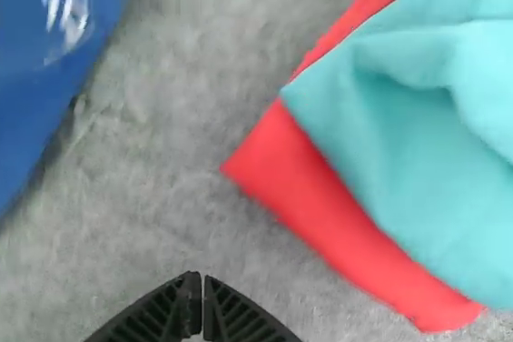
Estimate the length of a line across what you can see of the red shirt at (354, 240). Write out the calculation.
Real span ≈ 14.0 cm
Opposite edges: (249, 134), (442, 330)
Span in the image = √((442 - 249)² + (330 - 134)²) = 275 px
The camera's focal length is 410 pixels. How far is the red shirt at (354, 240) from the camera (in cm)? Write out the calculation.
Depth = focal length × real span / span in the image = 410 × 14.0 / 275 = 20.9 cm
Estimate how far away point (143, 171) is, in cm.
22.4
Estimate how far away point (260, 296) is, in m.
0.247
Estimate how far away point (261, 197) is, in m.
0.208
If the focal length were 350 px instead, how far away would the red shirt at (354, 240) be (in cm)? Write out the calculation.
Depth = focal length × real span / span in the image = 350 × 14.0 / 275 = 17.8 cm
